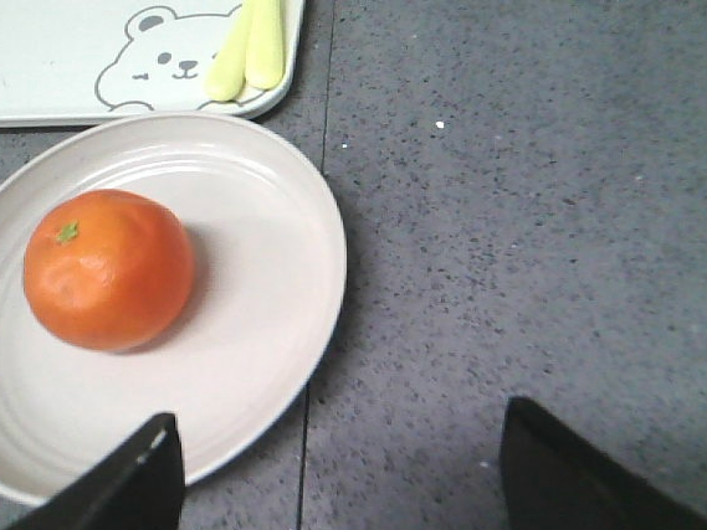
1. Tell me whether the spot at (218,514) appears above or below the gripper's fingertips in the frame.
below
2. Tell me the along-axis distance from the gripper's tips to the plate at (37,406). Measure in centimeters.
14.4
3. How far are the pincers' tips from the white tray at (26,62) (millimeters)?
396
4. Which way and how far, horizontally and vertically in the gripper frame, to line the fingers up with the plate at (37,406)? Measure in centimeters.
left by 14.0 and down by 8.0
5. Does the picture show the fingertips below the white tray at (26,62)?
yes
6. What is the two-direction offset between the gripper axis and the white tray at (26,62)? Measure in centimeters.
left by 20.9 and up by 6.5
